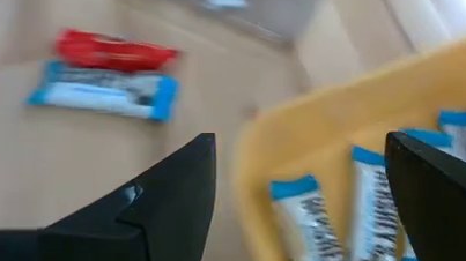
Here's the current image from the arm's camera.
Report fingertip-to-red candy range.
Estimated at 20.9 cm.

